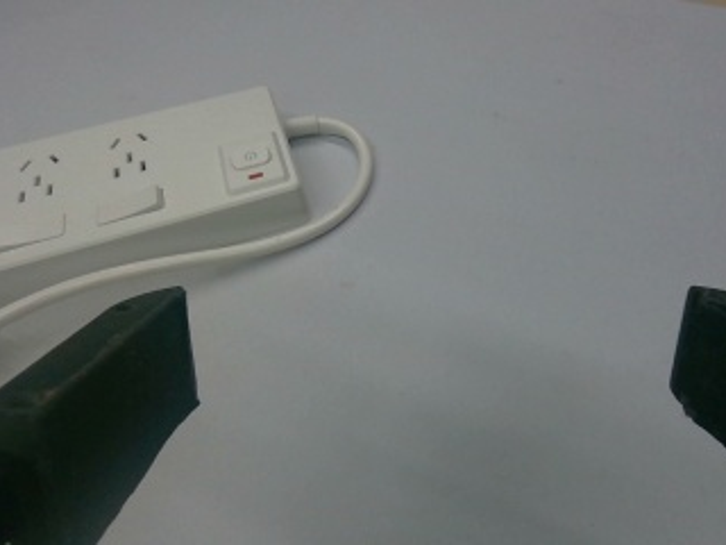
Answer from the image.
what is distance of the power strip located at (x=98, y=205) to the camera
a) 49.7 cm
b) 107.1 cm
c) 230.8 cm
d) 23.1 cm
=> d
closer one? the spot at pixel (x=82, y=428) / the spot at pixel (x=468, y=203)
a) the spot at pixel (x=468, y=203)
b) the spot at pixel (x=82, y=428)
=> b
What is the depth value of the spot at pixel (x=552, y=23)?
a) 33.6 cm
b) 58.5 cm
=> a
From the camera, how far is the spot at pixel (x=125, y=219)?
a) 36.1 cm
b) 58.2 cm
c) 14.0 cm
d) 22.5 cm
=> d
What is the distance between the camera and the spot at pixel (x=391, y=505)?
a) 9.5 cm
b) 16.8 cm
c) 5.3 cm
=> b
